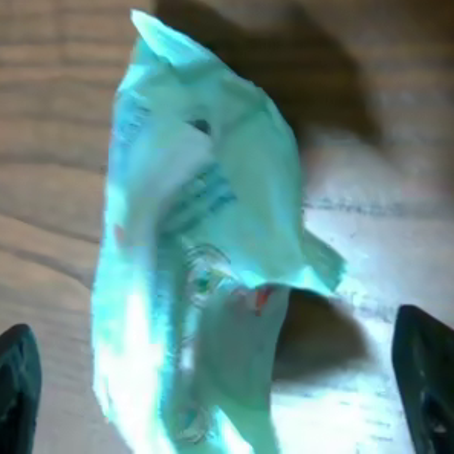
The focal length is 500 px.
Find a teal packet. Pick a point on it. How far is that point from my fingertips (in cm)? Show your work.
Where the fingertips would meet: pixel (200, 359), depth ≈ 9.5 cm
Teal packet: pixel (208, 242), depth ≈ 10.2 cm
Forward = object depth − fingertip depth = 10.2 − 9.5 = 0.7 cm
Right of the fingertips ≈ 0.2 cm
Down from the fingertips ≈ -2.1 cm
Total distance = √(forward² + right² + down²) = √(0.7² + 0.2² + (-2.1)²) = 2.2 cm
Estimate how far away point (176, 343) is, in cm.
10.4
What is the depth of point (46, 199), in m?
0.165
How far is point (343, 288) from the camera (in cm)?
13.1
